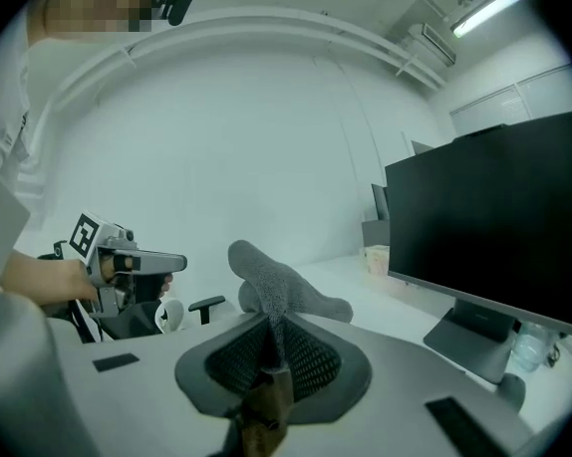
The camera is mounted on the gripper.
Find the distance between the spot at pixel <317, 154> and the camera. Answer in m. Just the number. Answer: 1.091
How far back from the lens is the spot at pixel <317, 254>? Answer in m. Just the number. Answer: 1.078
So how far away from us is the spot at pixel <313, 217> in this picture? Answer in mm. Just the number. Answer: 1078
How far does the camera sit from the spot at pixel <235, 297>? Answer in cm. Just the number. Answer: 94.9
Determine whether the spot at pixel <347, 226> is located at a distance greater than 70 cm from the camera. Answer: Yes
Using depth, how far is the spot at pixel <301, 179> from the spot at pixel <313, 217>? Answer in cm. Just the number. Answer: 28.5
